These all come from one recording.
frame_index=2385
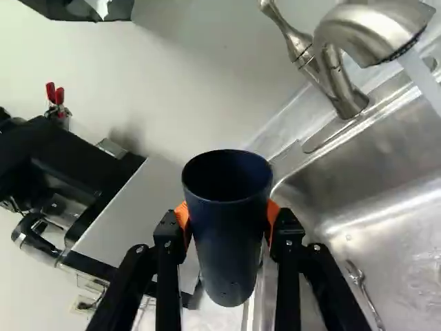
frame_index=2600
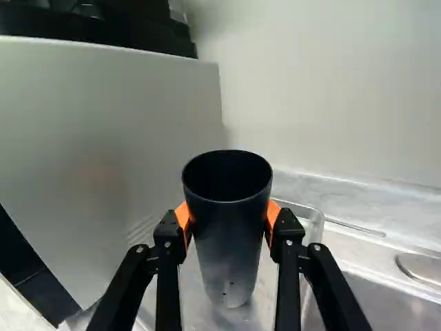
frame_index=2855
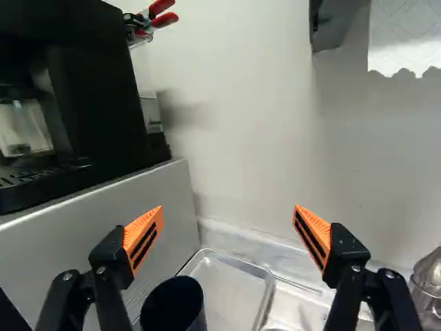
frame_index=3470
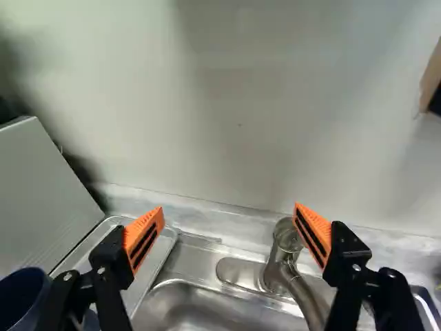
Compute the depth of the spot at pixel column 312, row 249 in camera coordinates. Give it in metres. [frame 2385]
0.120

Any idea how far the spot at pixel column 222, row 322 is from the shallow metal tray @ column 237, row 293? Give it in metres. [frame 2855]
0.071

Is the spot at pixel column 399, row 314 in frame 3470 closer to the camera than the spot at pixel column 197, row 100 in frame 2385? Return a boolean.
True

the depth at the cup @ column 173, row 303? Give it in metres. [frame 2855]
0.275

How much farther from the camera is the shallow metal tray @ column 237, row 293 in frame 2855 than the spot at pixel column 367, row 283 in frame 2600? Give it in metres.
0.158

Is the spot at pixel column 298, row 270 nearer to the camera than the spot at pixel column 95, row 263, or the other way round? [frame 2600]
spot at pixel column 298, row 270

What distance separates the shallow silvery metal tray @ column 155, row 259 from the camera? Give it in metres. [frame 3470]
0.388

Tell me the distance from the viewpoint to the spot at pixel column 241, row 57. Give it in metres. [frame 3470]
0.224

